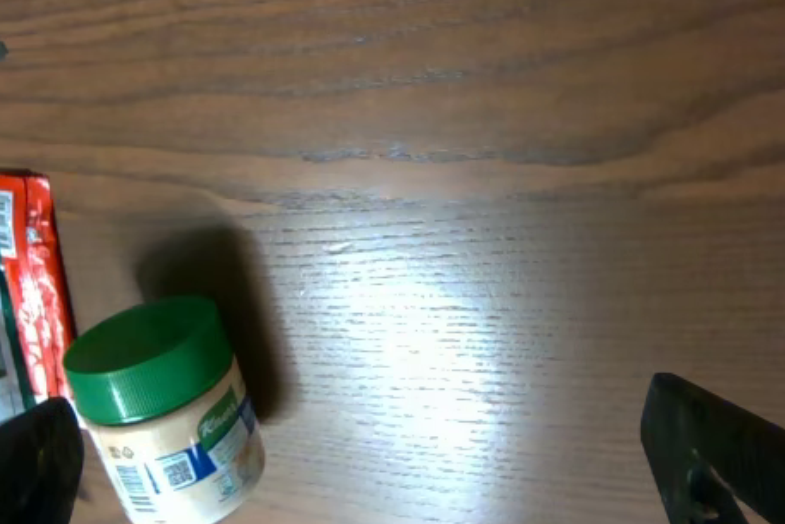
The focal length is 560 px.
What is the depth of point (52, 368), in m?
0.290
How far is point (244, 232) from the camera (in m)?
0.244
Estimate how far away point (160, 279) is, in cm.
26.6
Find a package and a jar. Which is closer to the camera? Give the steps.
Package: at (21, 205), depth ≈ 26.1 cm
Jar: at (164, 402), depth ≈ 21.5 cm
Comparison: 21.5 < 26.1
Closer: jar
